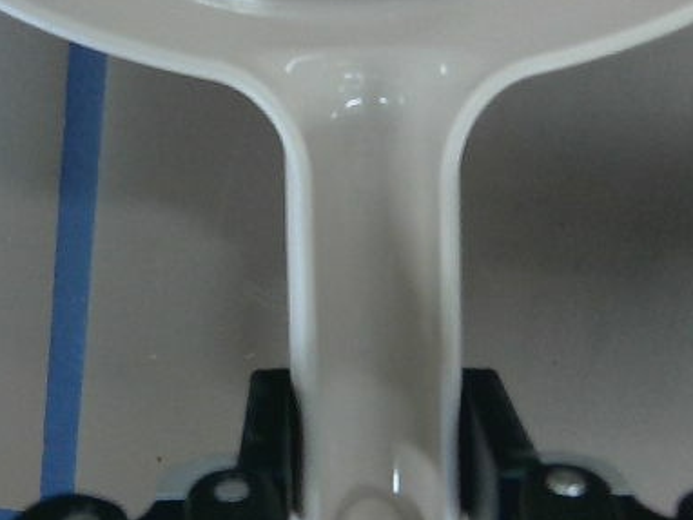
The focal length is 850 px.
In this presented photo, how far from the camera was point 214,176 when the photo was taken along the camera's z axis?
223 mm

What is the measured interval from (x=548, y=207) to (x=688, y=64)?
51 mm

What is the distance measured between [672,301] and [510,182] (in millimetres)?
58

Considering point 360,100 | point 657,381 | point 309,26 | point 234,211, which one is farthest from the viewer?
point 657,381

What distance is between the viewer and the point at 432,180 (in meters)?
0.16

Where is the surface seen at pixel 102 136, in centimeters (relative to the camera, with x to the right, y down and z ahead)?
(-6.4, -3.2, 21.8)

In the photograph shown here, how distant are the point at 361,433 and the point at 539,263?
0.317 feet

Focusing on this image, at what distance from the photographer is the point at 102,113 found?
0.710ft

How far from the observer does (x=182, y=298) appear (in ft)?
0.77

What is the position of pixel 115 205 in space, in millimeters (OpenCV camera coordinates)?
(-62, -15, 224)

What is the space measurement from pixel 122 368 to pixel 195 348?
0.02 meters

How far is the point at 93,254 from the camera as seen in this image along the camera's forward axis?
0.23m

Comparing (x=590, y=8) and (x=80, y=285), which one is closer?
(x=590, y=8)

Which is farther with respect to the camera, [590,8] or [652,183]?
[652,183]

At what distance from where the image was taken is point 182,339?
0.24m

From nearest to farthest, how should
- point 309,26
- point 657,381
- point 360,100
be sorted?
1. point 360,100
2. point 309,26
3. point 657,381

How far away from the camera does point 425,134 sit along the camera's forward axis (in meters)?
0.16

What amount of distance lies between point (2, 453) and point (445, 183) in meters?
0.16

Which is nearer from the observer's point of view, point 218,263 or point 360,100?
point 360,100

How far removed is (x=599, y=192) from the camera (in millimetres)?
229

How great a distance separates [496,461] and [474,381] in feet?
0.08

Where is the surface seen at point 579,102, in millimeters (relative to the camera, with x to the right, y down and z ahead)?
(61, -41, 221)

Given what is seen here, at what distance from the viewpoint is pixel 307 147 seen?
0.16 m
